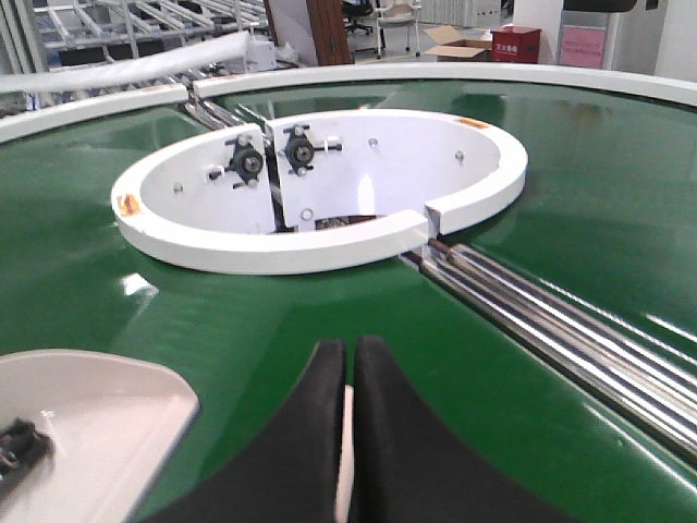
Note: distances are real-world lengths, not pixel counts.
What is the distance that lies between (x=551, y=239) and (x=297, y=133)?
59.9 cm

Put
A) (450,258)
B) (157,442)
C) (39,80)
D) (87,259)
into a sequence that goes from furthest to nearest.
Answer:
1. (39,80)
2. (87,259)
3. (450,258)
4. (157,442)

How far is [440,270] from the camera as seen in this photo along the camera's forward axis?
2.021ft

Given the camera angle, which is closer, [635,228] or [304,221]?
[635,228]

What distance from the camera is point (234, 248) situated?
60.9cm

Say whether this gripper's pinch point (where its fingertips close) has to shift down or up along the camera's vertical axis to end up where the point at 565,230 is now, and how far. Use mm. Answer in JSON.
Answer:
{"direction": "up", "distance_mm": 47}

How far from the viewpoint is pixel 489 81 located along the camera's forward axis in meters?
1.494

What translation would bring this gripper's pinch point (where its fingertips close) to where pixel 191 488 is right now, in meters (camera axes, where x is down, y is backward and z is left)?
(0.140, -0.256, 0.110)

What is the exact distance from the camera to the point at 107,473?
38.8cm

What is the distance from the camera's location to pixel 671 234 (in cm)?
65.4

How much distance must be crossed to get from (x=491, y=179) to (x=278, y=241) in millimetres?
317

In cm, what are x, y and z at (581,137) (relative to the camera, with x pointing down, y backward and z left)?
(-19.8, -101.7, -43.4)

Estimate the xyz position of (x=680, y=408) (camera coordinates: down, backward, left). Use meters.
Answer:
(0.125, -0.413, -0.251)

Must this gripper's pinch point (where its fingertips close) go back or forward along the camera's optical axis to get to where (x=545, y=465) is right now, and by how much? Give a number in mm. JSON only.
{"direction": "forward", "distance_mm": 252}

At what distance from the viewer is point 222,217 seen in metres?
1.049

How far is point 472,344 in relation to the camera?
19.39 inches

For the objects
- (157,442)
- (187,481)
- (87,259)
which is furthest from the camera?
(87,259)

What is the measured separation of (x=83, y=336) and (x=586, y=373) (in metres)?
0.473

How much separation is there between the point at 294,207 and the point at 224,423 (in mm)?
774

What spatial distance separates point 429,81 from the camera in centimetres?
155.9

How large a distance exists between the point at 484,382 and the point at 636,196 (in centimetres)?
46.4

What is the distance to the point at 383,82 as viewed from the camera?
1585 millimetres

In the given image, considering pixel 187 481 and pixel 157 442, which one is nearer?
pixel 187 481

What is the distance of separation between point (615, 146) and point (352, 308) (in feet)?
2.164

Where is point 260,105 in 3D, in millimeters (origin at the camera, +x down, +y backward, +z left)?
(-364, -1421, 232)

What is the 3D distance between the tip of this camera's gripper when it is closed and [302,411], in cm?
2.3

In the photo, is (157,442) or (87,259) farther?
(87,259)
